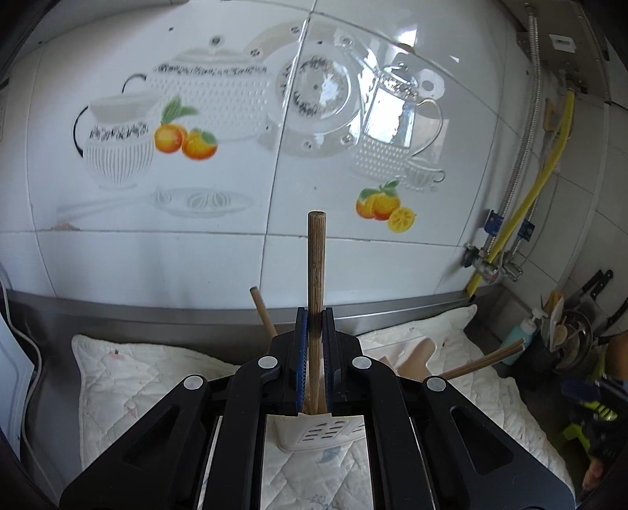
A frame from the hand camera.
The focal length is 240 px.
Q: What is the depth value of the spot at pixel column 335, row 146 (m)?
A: ~0.233 m
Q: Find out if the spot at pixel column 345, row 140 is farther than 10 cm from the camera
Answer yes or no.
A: yes
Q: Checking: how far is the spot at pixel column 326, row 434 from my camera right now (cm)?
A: ~21.1 cm
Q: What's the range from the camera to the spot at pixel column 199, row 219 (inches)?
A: ~8.9 in
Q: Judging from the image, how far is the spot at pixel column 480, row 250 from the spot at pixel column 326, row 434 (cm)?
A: ~39.5 cm
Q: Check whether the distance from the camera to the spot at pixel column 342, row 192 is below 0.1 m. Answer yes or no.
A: no
